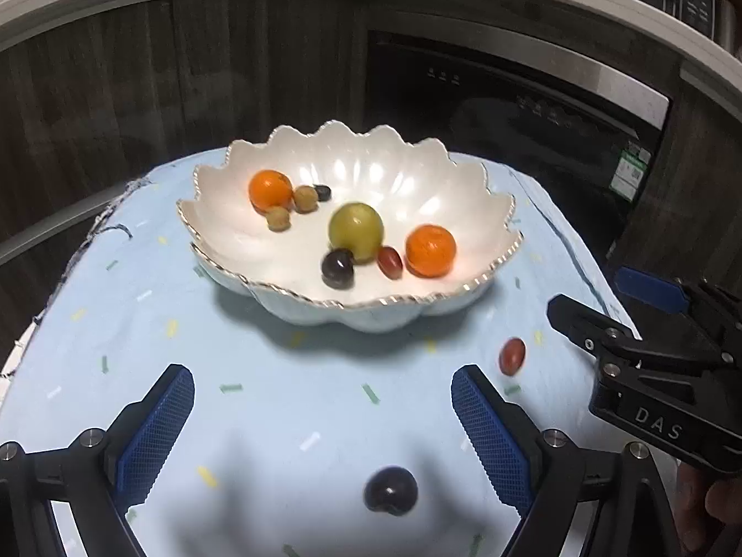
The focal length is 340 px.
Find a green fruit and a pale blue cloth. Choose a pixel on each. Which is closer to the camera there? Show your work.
Green fruit: pixel (355, 225), depth: about 26.8 cm
Pale blue cloth: pixel (269, 465), depth: about 17.2 cm
Compare the depths: 17.2 < 26.8
Answer: pale blue cloth
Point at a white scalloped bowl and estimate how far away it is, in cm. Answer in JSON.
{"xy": [414, 186], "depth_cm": 35.4}
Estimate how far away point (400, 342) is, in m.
0.239
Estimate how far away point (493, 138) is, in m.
0.500
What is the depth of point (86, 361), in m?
0.211
